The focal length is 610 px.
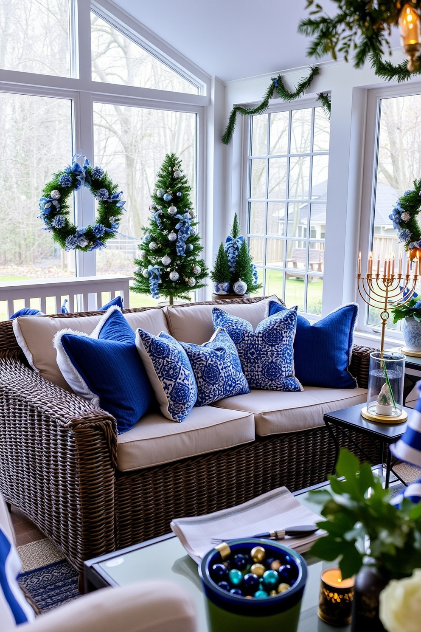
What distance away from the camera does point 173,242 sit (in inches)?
172

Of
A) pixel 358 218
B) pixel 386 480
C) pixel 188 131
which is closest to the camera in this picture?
pixel 386 480

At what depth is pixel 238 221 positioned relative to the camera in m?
5.24

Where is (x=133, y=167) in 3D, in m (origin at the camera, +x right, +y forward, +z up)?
(-0.62, 4.97, 1.21)

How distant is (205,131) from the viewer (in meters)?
5.25

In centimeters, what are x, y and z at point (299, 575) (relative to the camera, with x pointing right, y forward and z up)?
(18, 120, -51)

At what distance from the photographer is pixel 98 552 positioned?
81.9 inches

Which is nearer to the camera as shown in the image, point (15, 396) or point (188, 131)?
point (15, 396)

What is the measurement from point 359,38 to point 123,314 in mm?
1803

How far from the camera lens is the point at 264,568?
1255 millimetres

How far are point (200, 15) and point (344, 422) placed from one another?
10.6ft

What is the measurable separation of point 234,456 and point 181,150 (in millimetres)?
3365

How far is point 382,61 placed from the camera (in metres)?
3.62

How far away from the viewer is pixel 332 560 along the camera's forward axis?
0.93 m

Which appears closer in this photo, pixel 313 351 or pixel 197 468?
pixel 197 468

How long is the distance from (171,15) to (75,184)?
1467 mm

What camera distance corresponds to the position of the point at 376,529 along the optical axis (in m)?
0.88

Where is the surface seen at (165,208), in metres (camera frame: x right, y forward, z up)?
(-0.32, 4.34, 0.76)

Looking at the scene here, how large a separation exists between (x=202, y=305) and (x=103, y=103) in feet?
7.86

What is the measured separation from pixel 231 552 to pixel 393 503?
38 cm

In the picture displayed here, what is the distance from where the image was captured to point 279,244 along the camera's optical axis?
491 cm

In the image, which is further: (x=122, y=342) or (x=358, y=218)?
(x=358, y=218)

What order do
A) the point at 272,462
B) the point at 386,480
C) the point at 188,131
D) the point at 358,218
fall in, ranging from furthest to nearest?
the point at 188,131 > the point at 358,218 > the point at 272,462 > the point at 386,480
